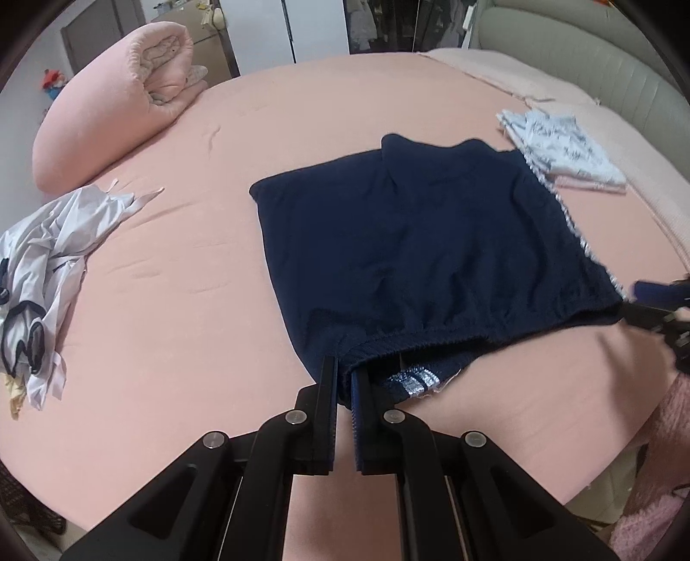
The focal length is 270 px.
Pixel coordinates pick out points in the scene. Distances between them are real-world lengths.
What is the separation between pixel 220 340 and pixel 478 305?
0.186 metres

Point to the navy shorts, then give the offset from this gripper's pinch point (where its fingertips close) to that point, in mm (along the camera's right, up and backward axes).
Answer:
(414,242), offset (55, 78, -68)

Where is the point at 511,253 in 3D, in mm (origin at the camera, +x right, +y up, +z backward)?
(138, 37, -186)

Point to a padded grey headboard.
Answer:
(603, 64)

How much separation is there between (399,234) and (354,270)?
50mm

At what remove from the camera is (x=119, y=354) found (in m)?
0.177

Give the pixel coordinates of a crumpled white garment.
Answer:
[44, 267]

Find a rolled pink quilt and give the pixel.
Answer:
(130, 95)

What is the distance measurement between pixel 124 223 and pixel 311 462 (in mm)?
385

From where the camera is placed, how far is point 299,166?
26.5 centimetres

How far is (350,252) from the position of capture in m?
0.196

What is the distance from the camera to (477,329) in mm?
161

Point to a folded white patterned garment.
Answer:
(561, 151)

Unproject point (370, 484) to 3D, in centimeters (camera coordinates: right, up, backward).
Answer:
(1.6, -11.1, -13.1)

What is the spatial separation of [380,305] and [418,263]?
0.145 ft

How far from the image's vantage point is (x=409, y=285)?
0.180 metres

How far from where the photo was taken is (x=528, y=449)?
0.136 metres

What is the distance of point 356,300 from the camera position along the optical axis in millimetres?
177

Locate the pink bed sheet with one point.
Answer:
(172, 302)

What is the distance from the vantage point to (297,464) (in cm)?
6.8
